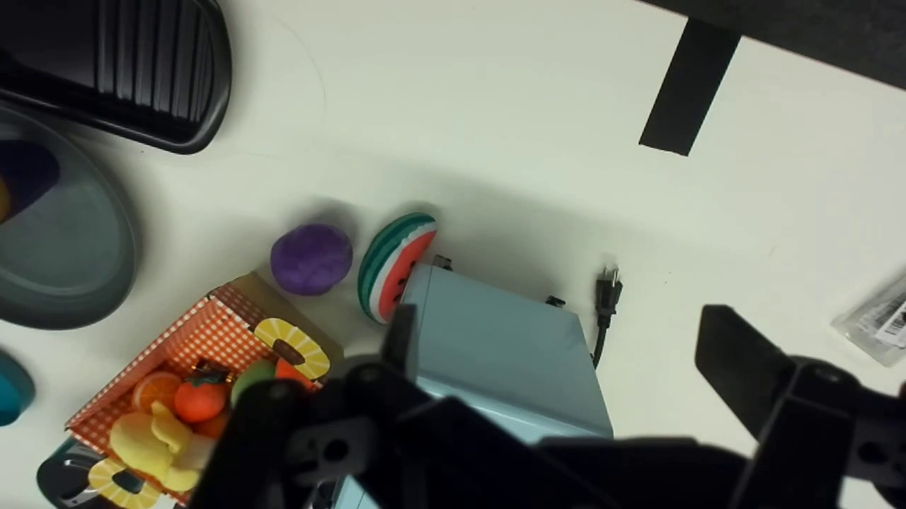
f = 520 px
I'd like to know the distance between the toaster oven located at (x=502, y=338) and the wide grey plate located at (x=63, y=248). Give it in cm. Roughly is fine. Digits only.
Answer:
49
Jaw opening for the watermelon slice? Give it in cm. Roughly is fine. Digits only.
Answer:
5
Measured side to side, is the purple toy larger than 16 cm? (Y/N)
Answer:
N
